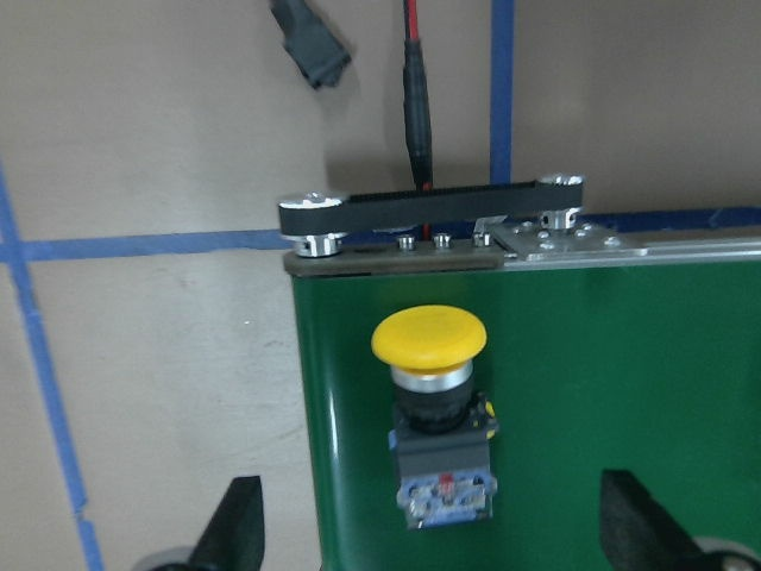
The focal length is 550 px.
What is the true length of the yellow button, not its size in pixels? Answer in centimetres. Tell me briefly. Looks like 4.1 centimetres.
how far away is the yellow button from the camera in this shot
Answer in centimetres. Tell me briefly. Close to 19.3 centimetres.
